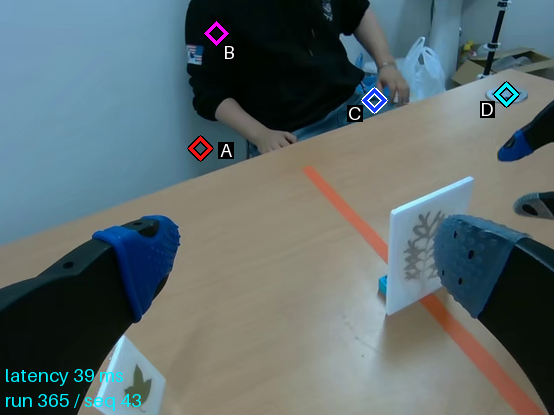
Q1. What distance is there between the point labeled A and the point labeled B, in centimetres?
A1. It's about 34.8 centimeters.

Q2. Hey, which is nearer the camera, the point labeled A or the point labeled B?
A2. Should be the point labeled B.

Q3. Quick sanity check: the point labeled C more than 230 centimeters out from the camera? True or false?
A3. False

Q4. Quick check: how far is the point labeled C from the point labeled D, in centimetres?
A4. About 43.2 centimeters apart.

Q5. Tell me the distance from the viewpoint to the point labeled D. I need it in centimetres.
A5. I'd estimate 69.9 centimeters.

